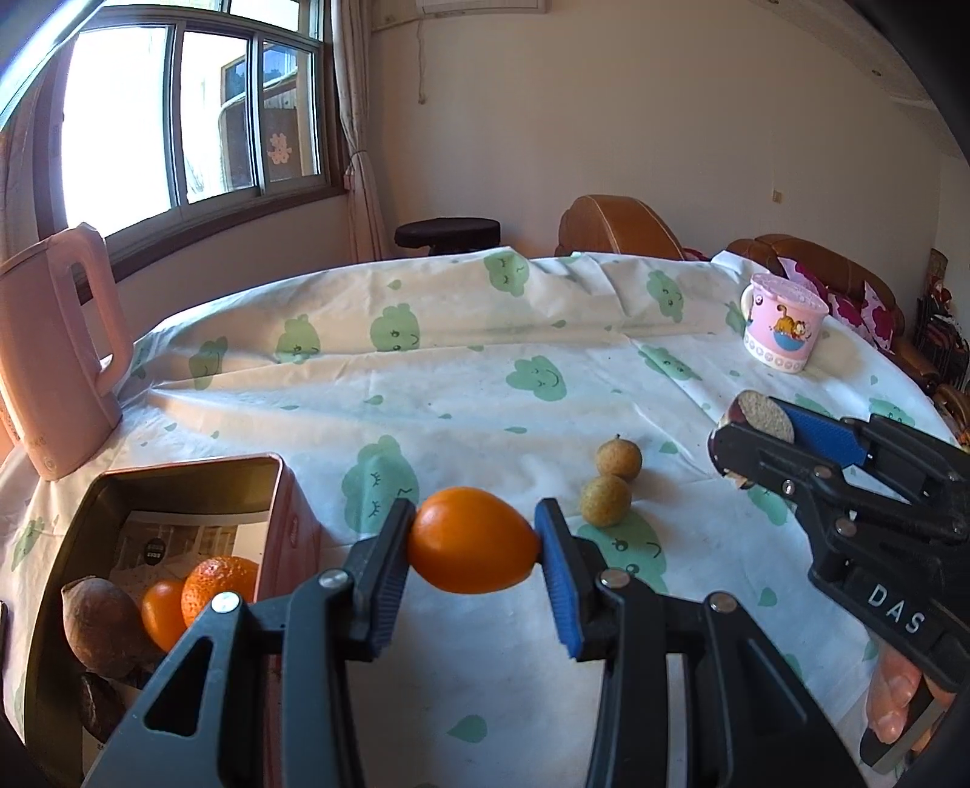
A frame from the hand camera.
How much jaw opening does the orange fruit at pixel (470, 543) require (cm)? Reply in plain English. The orange fruit at pixel (470, 543) is roughly 3.7 centimeters across.
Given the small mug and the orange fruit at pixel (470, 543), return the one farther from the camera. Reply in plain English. Out of the small mug and the orange fruit at pixel (470, 543), the one further from the camera is the small mug.
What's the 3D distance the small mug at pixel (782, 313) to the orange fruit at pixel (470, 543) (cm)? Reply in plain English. Straight-line distance, the small mug at pixel (782, 313) to the orange fruit at pixel (470, 543): 38.1 centimeters.
